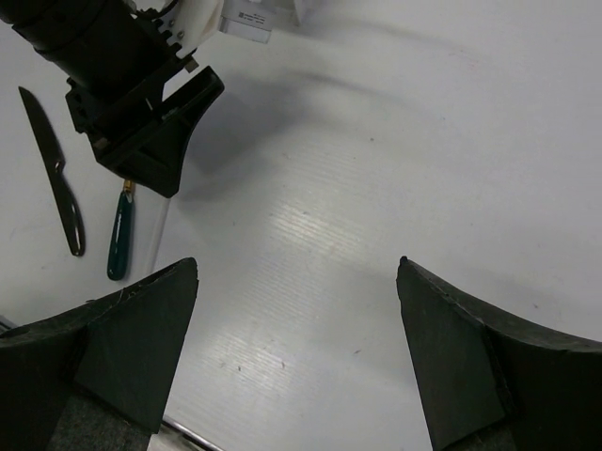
In the gripper's forward direction, the gap from the tips to the knife at (x=47, y=140) measures 9 inches.
In this image, the knife at (x=47, y=140) sits on the gripper's left.
